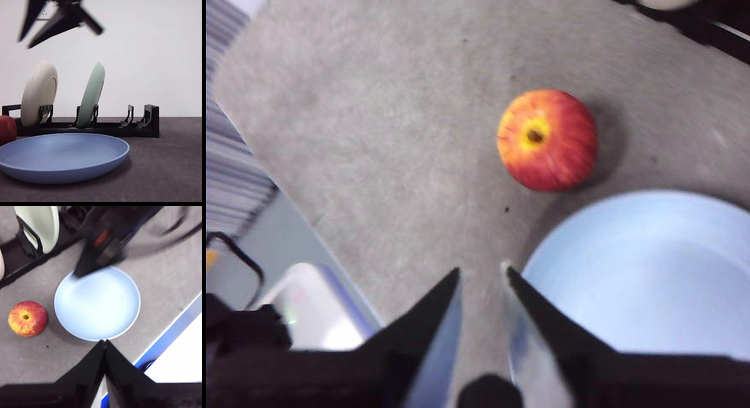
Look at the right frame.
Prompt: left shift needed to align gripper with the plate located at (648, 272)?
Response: no

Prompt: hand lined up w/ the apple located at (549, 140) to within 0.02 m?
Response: no

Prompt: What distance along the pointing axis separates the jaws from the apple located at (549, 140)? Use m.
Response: Roughly 0.141 m ahead of the tips.

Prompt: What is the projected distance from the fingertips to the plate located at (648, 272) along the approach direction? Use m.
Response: Estimated 0.120 m.

